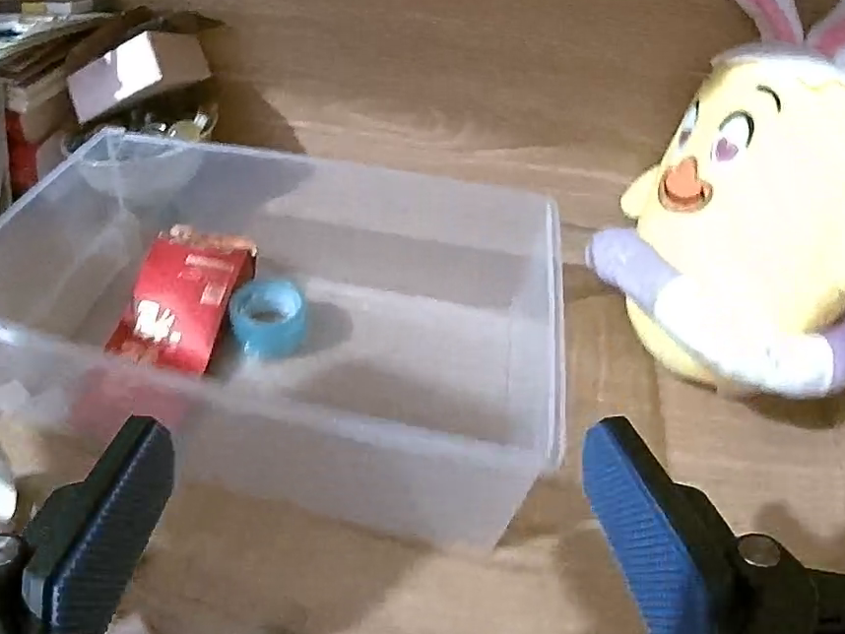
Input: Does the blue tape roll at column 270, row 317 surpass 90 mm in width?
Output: Nope.
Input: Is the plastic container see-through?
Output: Yes, the container is made of clear plastic.
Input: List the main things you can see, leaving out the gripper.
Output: Clear bin, red packet, blue ring-shaped roll, yellow plush toy, stacked items, glass bowl
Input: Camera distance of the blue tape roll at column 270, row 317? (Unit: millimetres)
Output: ~311 mm.
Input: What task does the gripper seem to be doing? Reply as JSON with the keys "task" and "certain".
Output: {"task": "putting items into or taking them out of a bin", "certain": false}
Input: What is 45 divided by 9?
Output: Five
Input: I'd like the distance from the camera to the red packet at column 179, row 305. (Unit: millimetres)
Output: ~296 mm.
